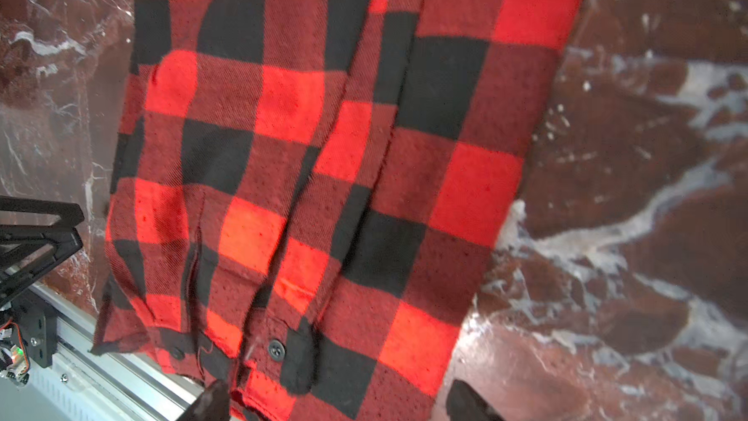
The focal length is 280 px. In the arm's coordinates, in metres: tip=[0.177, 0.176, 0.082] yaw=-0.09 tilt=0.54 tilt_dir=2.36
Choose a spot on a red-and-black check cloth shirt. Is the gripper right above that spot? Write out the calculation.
Red-and-black check cloth shirt: pixel (333, 108)
Spot straight below the gripper: (384, 312)
Offset right in the picture ≈ -0.028 m
Offset up in the picture ≈ 0.103 m
Picture right, in the arm's axes = (cos(yaw), sin(yaw)) = (cos(-0.09), sin(-0.09)) = (0.996, -0.090)
Picture up, in the arm's axes = (-sin(yaw), cos(yaw)) = (0.090, 0.996)
Move = offset right × picture right + offset up × picture up = -0.028 × (0.996, -0.090) + 0.103 × (0.090, 0.996) = (-0.019, 0.105) m
Goal = tip + move = (0.177, 0.176) + (-0.019, 0.105) = (0.158, 0.281) m
Length of the move = √((-0.019)² + 0.105²) = 0.107 m
Lined up (within 0.02 m)? 0.107 ≥ 0.02, so no
